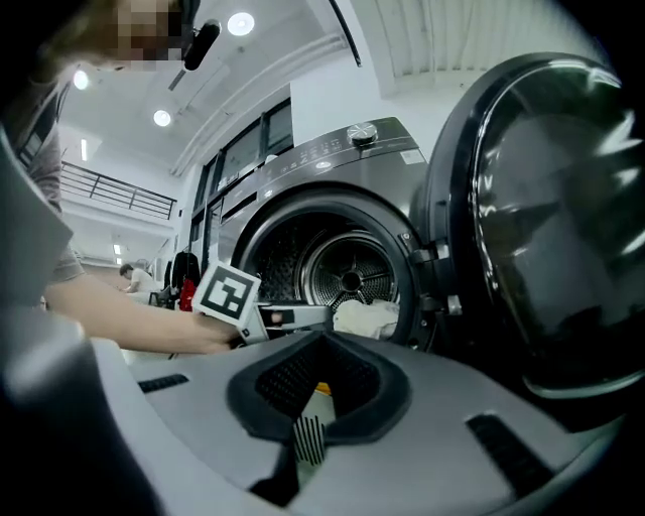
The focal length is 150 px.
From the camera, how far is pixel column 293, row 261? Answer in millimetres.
776 millimetres

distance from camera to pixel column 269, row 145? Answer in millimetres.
2584 millimetres

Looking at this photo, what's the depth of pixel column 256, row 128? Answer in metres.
2.899 metres

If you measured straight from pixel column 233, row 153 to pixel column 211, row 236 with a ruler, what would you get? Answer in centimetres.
225.1 centimetres

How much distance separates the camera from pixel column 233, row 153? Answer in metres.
3.127 metres

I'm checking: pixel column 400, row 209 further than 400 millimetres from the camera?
No

